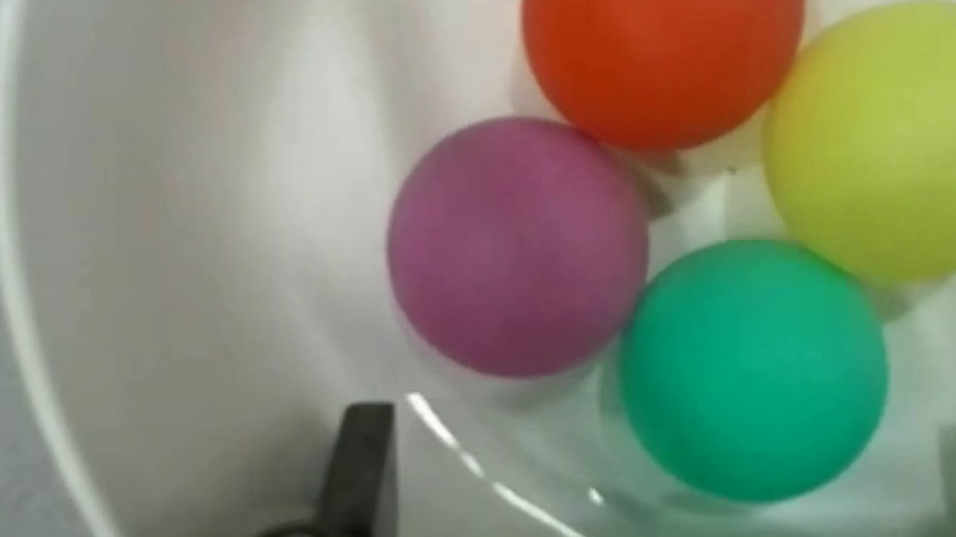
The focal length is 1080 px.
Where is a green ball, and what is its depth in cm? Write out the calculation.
Location: (753, 347)
Endpoints: (620, 370), (887, 370)
Size in pixels = 887 − 620 = 267 px
Actual size ≈ 3.7 cm
Distance = focal length × actual size ÷ size in pixels = 1080 × 3.7 ÷ 267 = 15.0 cm
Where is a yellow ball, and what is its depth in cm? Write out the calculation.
Location: (916, 116)
Endpoints: (915, 2), (915, 280)
Size in pixels = 280 − 2 = 278 px
Actual size ≈ 3.8 cm
Distance = focal length × actual size ÷ size in pixels = 1080 × 3.8 ÷ 278 = 14.8 cm
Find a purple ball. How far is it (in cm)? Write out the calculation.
Location: (517, 219)
Endpoints: (388, 247), (647, 247)
Size in pixels = 647 − 388 = 259 px
Actual size ≈ 3.7 cm
Distance = focal length × actual size ÷ size in pixels = 1080 × 3.7 ÷ 259 = 15.4 cm
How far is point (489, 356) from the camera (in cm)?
15.7
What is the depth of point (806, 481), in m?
0.15
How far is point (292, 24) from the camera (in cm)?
16.7
